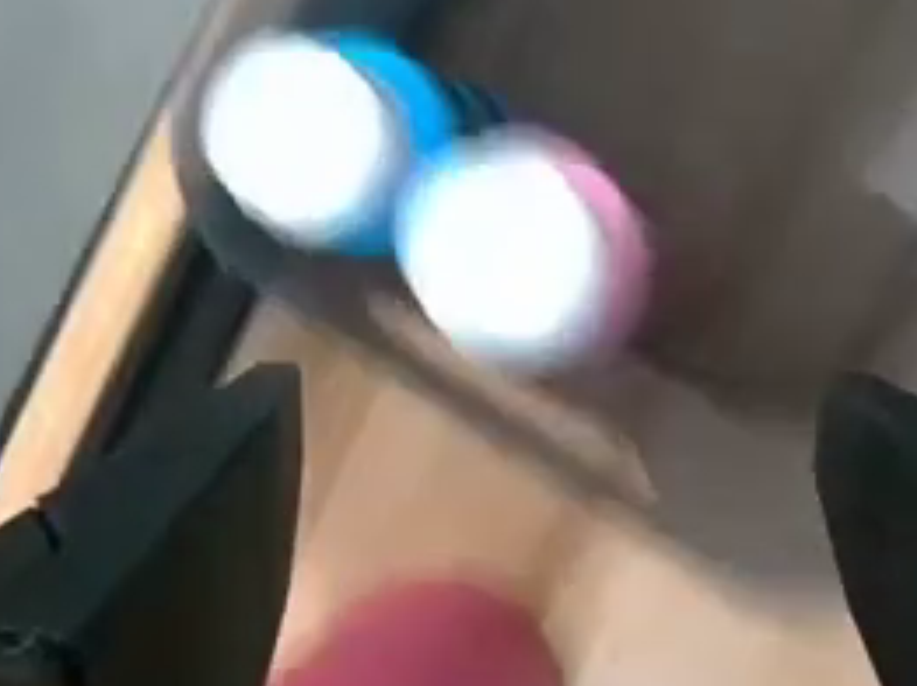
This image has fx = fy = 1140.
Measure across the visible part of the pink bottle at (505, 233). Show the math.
True span ~ 3.7 cm
Edge pixels: (444, 161), (608, 353)
Apparent span = sqrt((608 - 444)**2 + (353 - 161)**2) = 253 px
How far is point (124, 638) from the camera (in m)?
0.07
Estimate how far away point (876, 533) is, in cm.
9.3
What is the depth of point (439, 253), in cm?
15.4
